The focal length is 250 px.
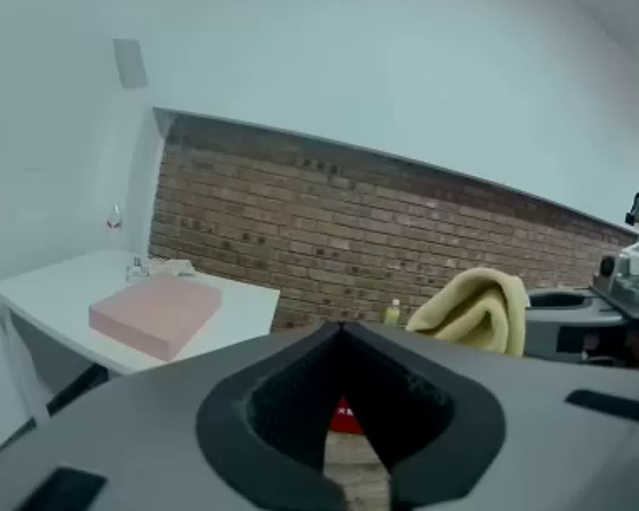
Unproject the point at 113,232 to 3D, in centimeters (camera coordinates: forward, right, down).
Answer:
(91.9, -87.5, -6.3)

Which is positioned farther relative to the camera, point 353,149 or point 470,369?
point 353,149

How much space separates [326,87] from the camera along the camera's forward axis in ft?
2.943

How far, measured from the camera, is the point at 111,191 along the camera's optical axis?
3.022ft

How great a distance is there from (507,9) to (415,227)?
1402mm

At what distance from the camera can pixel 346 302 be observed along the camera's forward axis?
1301 mm

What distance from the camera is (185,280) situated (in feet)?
2.653

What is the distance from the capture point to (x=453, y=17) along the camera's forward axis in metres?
0.793

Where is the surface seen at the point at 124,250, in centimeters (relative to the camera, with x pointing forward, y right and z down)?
(100.8, -87.7, 1.0)

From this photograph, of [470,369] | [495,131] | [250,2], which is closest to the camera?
[470,369]

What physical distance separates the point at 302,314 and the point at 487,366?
1.278m

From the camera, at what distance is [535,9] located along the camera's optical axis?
2.477ft

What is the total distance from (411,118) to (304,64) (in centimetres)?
52.4

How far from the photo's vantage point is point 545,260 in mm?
1319

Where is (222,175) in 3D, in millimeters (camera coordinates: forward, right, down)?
(1126, -470, -371)

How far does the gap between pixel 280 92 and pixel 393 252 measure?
91.8 centimetres

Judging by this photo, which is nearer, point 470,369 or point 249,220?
point 470,369

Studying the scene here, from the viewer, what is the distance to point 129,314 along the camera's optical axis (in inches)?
21.26

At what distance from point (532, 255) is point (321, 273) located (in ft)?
4.339

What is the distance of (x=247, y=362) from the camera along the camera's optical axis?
0.083 m

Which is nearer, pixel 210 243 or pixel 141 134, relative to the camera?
pixel 141 134

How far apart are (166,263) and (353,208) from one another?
0.846m

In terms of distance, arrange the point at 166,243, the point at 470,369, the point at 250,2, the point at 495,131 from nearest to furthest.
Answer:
the point at 470,369, the point at 250,2, the point at 495,131, the point at 166,243
